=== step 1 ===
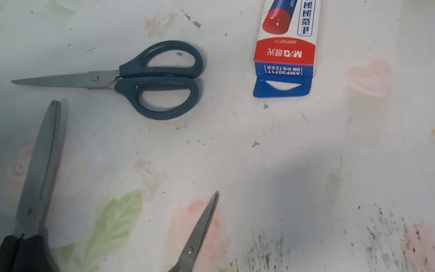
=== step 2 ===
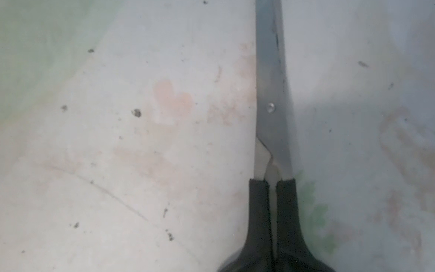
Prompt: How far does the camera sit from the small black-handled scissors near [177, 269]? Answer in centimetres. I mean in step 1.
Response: The estimated depth of the small black-handled scissors near [177, 269] from the camera is 17.4 cm.

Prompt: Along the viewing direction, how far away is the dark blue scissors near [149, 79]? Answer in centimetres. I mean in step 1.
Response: The camera is separated from the dark blue scissors near [149, 79] by 22.9 cm.

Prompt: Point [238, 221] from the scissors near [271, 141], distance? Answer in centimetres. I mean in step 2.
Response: The estimated distance from the scissors near [271, 141] to point [238, 221] is 3.1 cm.

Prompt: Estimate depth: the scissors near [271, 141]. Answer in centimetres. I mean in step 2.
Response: The camera sees the scissors near [271, 141] at a depth of 9.3 cm.

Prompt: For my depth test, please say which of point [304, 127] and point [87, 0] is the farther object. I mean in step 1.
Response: Seen from the camera, of point [304, 127] and point [87, 0] the further one is point [87, 0].

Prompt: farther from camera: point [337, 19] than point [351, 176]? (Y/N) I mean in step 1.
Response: Y

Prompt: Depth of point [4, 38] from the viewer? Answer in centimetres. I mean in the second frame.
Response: From where the picture was taken, point [4, 38] is about 12.4 cm away.

